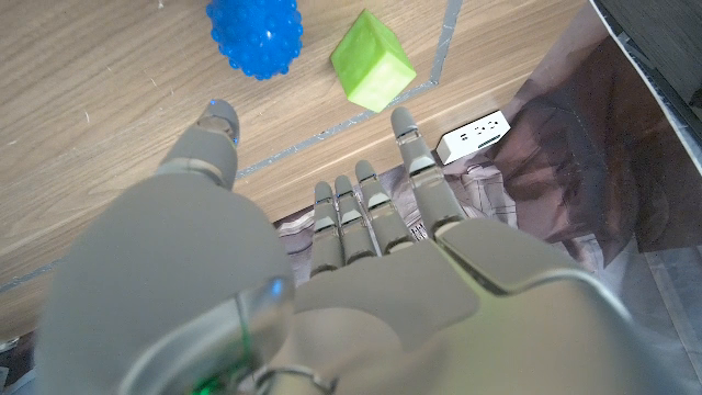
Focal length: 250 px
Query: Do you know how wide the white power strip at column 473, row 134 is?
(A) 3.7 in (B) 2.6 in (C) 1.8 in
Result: B
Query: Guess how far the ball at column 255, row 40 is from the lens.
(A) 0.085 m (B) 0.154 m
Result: B
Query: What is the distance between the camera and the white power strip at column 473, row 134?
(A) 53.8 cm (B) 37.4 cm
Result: A
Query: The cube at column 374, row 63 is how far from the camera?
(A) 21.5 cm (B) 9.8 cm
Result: A
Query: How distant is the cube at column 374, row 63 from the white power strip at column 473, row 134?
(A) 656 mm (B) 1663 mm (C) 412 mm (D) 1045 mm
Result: C
